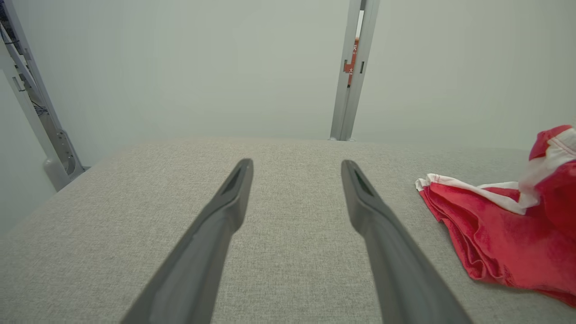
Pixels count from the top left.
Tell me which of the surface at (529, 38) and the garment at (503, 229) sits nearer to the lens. That's the garment at (503, 229).
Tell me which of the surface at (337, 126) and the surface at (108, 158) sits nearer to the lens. That's the surface at (108, 158).
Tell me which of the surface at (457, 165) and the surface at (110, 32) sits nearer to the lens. That's the surface at (457, 165).
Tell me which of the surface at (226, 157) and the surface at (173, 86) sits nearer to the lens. That's the surface at (226, 157).
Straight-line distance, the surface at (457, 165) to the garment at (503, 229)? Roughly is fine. Estimated: 0.20 m.
